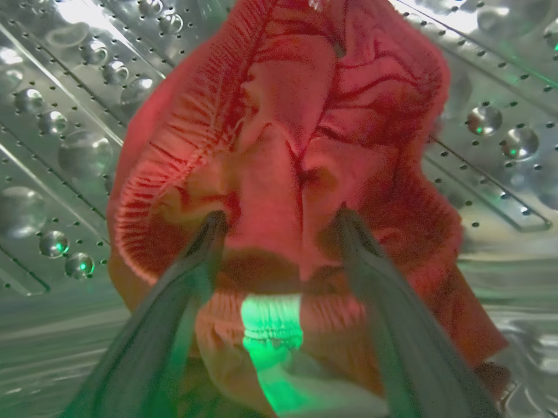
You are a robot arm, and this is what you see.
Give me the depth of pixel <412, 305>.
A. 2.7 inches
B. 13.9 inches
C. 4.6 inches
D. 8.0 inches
A
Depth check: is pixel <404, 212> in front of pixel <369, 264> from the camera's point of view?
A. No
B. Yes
A
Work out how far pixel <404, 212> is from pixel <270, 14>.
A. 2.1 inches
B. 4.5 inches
B
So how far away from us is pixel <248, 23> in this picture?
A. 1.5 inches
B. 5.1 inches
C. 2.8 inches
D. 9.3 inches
B
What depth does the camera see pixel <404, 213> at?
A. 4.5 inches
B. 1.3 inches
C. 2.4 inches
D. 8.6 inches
A
